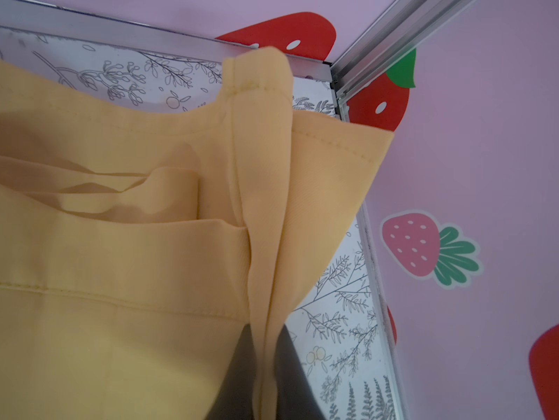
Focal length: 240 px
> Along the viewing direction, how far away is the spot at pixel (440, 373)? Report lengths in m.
0.260m
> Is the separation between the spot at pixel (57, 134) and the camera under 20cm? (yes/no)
yes
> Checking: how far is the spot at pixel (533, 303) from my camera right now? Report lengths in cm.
19.9cm
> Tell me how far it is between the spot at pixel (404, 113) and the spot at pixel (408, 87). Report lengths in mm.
24mm
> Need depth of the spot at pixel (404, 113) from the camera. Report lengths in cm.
26.4cm
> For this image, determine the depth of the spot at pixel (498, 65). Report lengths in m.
0.198m
